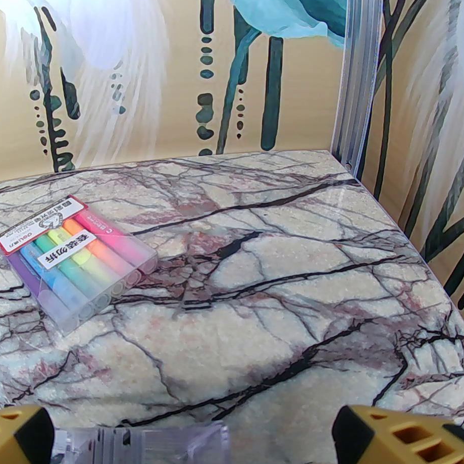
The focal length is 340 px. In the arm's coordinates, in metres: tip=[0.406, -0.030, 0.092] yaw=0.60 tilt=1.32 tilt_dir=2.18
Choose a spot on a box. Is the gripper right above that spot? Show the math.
Box: at (76, 262)
Going straight down, the gripper lands at: (203, 460)
Gap right in the picture ≈ -0.097 m
Gap up in the picture ≈ 0.140 m
Picture right, in the arm's axes = (cos(yaw), sin(yaw)) = (cos(0.60), sin(0.60)) = (0.825, 0.565)
Picture up, in the arm's axes = (-sin(yaw), cos(yaw)) = (-0.565, 0.825)
Move = gap right · picture right + gap up · picture up = -0.097 · (0.825, 0.565) + 0.140 · (-0.565, 0.825) = (-0.159, 0.061) m
New position = tip + move = (0.406, -0.030) + (-0.159, 0.061) = (0.247, 0.031) m
Distance to move = √((-0.159)² + 0.061²) = 0.170 m
Lined up (within 0.02 m)? 0.170 ≥ 0.02, so no
